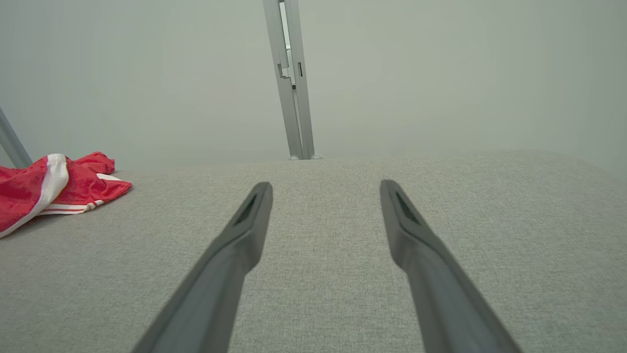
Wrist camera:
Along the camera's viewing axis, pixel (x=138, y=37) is 693 mm out.
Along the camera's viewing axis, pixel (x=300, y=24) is 638 mm out.
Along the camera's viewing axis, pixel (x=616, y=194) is 324 mm out.
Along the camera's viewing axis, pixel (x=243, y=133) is 797 mm out.
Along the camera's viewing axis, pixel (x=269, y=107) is 750 mm out.
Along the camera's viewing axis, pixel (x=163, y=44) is 694 mm out.
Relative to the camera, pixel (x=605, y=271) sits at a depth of 226 mm.
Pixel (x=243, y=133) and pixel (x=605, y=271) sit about 766 mm from each other.
